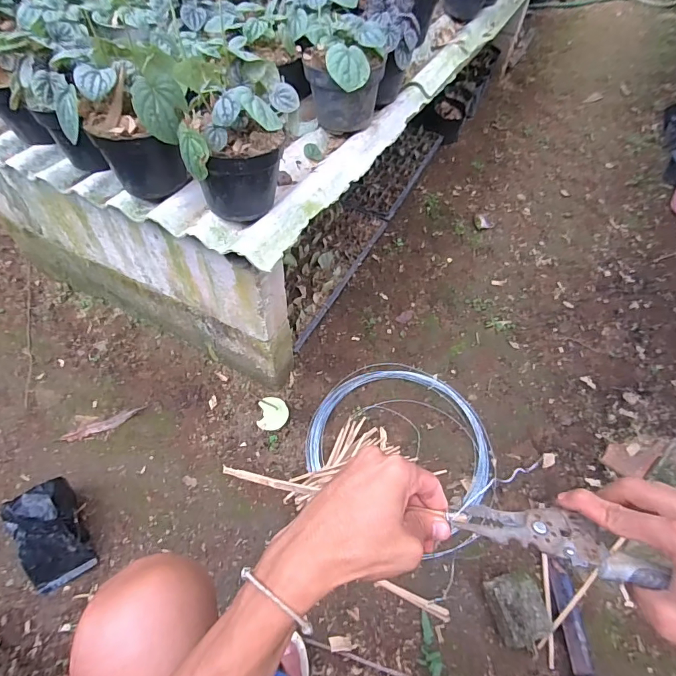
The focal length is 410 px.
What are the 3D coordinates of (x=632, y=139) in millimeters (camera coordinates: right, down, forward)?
(1183, -798, 1667)

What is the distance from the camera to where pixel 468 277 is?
1150mm

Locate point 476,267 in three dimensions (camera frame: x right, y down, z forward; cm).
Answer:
(39.3, -20.0, 117.5)

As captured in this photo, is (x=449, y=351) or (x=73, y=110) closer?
(x=73, y=110)

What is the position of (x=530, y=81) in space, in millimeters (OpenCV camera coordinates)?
(904, -1203, 1949)

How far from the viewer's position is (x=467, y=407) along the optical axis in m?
0.907

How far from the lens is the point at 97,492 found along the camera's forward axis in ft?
2.591

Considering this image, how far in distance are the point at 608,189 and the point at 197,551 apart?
5.386ft

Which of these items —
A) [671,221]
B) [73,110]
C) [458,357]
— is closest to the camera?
[73,110]

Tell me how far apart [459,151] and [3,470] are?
1628 mm

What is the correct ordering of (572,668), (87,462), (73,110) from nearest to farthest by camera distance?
(73,110) → (572,668) → (87,462)

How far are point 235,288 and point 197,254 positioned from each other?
0.081 meters

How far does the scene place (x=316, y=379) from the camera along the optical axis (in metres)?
0.953

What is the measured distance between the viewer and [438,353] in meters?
0.989

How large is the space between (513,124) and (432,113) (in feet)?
1.351

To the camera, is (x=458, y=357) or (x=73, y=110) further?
(x=458, y=357)

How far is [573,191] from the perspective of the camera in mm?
1422

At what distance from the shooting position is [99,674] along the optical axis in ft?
0.969

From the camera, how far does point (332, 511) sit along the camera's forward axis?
286mm

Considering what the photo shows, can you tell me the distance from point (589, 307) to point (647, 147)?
39.21 inches

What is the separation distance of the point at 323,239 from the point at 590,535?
0.958 m

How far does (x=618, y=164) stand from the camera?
1.544 meters
